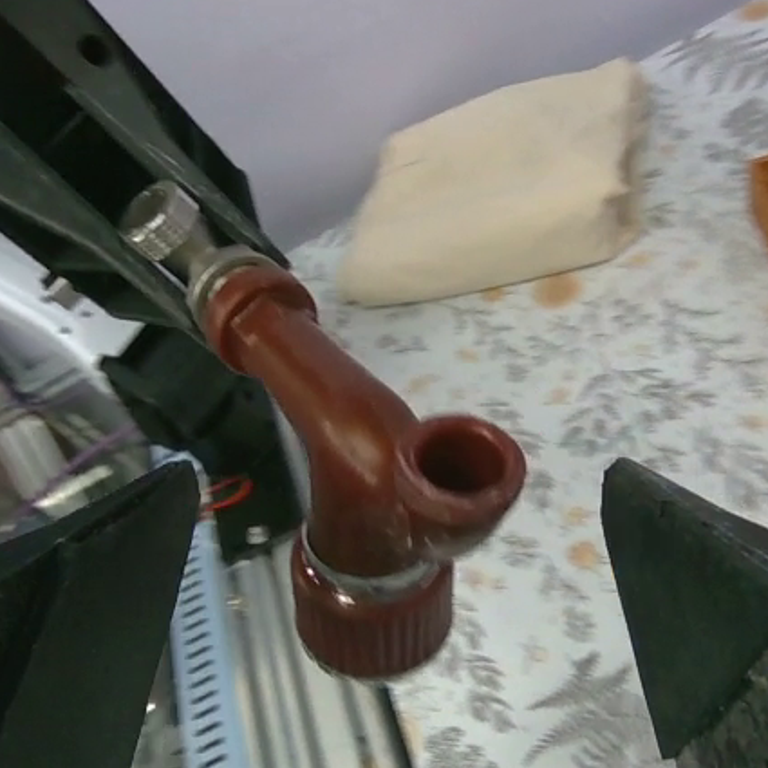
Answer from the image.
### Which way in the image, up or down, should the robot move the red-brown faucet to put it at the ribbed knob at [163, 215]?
Up

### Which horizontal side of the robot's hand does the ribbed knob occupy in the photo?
Left

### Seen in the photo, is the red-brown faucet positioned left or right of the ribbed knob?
Right

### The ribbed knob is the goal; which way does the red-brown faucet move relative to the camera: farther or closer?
Farther

